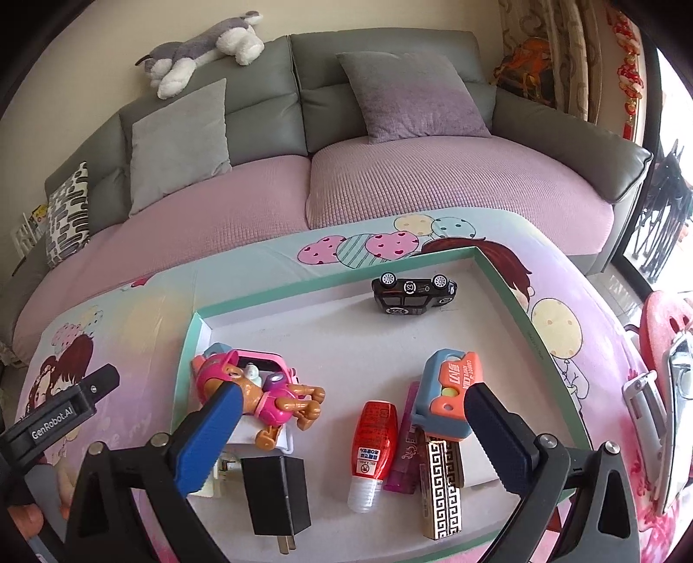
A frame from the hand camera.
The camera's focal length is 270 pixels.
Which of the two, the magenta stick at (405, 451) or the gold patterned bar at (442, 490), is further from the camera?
magenta stick

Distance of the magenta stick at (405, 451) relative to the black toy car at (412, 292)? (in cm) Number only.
12.2

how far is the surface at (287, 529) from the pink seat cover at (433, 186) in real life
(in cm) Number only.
49.3

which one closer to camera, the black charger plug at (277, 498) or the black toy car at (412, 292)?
black charger plug

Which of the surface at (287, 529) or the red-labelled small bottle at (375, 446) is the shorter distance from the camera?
surface at (287, 529)

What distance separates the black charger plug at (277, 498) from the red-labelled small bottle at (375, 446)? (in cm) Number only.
6.7

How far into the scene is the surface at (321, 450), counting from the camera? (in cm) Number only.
16.8

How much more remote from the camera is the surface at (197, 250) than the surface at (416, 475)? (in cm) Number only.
26.0

